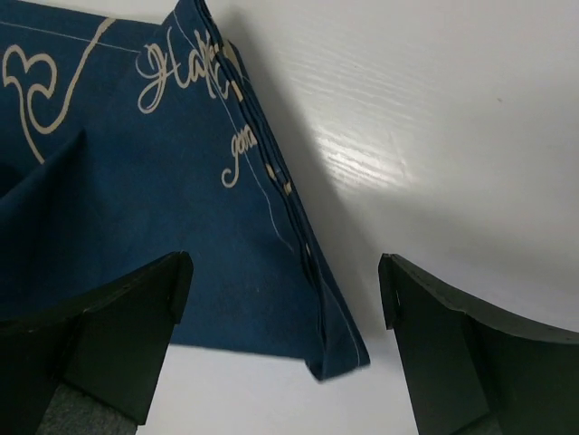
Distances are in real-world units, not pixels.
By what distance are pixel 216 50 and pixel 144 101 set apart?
0.215ft

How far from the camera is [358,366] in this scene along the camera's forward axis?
18.0 centimetres

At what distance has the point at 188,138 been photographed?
203 mm

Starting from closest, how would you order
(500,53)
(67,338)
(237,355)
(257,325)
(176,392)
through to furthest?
(67,338) < (500,53) < (257,325) < (237,355) < (176,392)

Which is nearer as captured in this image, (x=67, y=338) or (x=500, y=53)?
(x=67, y=338)

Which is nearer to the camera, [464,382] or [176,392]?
[464,382]

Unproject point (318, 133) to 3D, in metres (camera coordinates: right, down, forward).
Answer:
(0.012, -0.044, 0.193)

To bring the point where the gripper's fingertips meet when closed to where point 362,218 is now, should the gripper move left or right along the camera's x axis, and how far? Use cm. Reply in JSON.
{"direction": "right", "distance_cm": 4.0}

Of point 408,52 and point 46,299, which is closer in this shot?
point 408,52

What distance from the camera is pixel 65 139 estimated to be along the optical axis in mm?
257

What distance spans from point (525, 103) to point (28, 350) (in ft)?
0.63

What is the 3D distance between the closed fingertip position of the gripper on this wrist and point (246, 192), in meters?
0.06

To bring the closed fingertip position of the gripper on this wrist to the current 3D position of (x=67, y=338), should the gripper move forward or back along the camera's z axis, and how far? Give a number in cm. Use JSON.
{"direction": "back", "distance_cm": 7.5}

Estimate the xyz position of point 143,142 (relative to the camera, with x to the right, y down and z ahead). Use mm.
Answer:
(-95, -45, 218)

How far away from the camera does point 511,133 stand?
160 millimetres

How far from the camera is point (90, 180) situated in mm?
244

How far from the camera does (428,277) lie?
11.2 centimetres

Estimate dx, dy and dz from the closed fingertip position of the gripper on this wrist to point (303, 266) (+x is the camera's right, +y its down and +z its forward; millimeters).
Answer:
(9, 7, 30)

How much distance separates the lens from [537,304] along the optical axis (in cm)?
16.5

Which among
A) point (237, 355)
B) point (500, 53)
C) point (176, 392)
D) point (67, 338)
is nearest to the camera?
point (67, 338)

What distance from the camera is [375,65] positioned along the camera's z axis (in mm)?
178

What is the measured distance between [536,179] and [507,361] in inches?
5.04

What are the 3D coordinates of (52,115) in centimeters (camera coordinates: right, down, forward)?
(-18.1, -7.3, 25.9)

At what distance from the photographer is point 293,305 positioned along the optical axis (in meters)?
0.19

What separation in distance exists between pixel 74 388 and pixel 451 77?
18.2 cm

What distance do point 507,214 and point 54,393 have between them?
0.586 feet

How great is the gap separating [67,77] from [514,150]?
28.5cm
